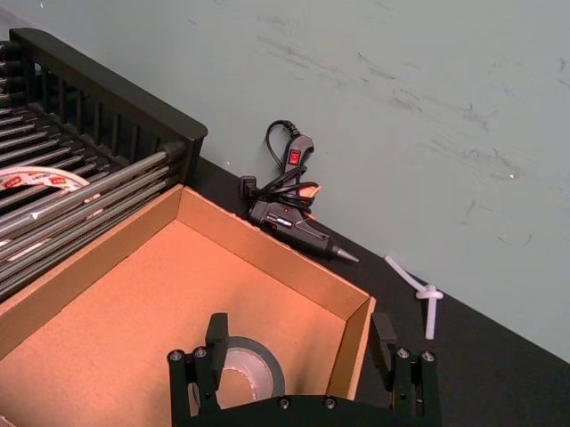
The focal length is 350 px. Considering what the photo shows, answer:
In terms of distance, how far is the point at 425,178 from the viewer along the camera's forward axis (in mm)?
345

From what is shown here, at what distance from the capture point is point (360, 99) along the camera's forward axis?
332 mm

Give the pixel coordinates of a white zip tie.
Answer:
(419, 290)

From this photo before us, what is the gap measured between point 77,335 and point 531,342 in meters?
0.446

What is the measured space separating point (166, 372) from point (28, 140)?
264mm

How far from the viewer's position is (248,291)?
1.003 feet

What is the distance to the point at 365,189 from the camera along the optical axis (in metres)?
0.375

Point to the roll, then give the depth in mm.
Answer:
(250, 369), 237 mm

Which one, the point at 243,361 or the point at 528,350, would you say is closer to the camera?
the point at 243,361

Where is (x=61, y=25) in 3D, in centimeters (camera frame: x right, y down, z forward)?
(-28.0, -24.0, 43.1)

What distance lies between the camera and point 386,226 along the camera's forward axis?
38.8 cm

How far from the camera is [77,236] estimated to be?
0.233 m

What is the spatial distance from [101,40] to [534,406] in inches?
23.86

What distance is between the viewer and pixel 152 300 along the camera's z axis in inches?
10.47

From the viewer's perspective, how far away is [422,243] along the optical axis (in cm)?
38.1

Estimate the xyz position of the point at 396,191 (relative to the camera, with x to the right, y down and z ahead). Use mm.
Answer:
(113, -28, 363)

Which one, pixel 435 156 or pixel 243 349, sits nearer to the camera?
pixel 243 349

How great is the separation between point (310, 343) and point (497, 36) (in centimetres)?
28.5

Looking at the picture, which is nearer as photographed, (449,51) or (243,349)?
(243,349)
